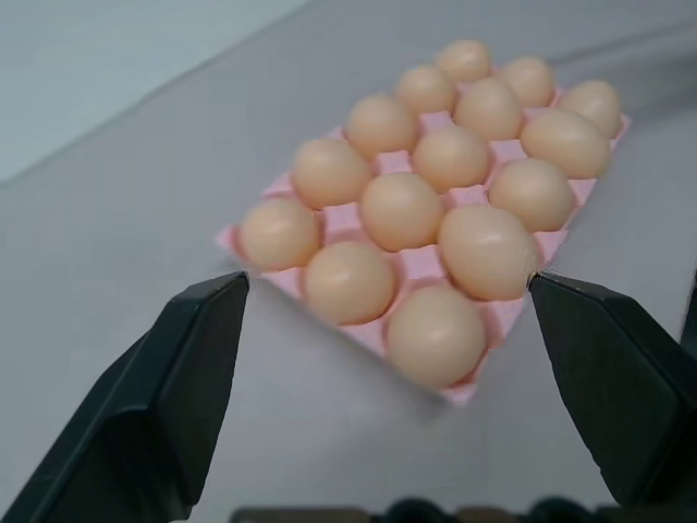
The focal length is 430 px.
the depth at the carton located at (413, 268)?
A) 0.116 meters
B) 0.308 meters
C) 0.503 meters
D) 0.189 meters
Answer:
D)
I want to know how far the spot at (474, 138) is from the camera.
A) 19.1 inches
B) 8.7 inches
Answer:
B)
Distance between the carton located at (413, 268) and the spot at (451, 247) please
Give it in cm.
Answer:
1.9 centimeters.
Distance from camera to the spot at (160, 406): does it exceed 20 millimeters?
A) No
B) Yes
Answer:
B)
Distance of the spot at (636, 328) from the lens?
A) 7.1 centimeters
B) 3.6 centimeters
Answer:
A)
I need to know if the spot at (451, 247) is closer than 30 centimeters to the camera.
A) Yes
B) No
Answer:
A)
